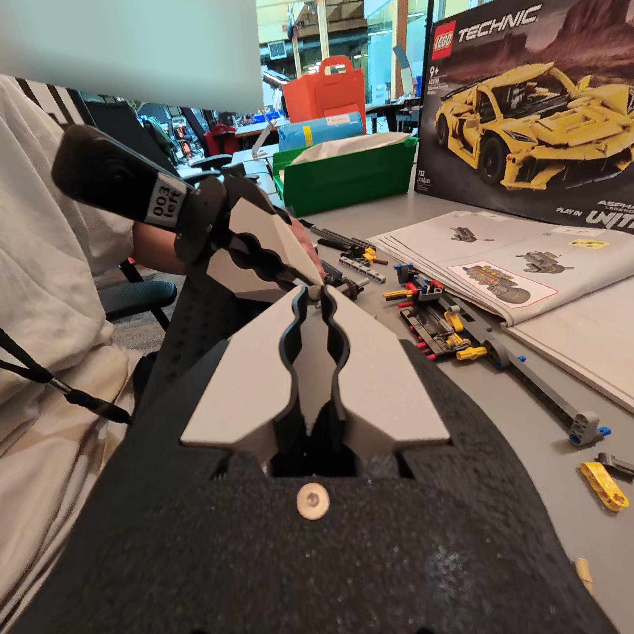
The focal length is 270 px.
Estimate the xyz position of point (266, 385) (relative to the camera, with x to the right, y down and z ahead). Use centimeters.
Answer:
(-1.5, 2.0, 7.8)

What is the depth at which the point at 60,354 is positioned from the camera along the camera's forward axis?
236mm

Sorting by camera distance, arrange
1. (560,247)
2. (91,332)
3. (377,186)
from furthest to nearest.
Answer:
(377,186) > (560,247) > (91,332)

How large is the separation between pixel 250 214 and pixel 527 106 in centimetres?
44.0

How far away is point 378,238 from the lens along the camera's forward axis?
0.44 meters

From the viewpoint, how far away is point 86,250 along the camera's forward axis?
0.32 m

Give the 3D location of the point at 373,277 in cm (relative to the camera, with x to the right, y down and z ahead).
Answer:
(7.4, -5.2, 35.1)

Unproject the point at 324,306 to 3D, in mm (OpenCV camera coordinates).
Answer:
(4, -5, 127)

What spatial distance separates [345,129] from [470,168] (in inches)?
35.89

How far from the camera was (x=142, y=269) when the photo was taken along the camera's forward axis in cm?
218.0

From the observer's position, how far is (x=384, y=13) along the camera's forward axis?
190.11 inches

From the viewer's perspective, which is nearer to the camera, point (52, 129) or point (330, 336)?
point (330, 336)

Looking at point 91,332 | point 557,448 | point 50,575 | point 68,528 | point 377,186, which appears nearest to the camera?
point 50,575

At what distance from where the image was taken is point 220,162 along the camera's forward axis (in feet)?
5.11

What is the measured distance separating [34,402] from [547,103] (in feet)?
2.14

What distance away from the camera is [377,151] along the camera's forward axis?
0.53 metres

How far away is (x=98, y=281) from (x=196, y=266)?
161.0cm

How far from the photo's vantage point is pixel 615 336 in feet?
0.73

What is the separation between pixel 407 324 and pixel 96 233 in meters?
0.38

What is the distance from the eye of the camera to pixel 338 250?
0.43 meters

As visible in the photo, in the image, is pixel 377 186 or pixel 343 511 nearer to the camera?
pixel 343 511

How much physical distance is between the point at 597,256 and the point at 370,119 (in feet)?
17.16

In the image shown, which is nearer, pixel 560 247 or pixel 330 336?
pixel 330 336
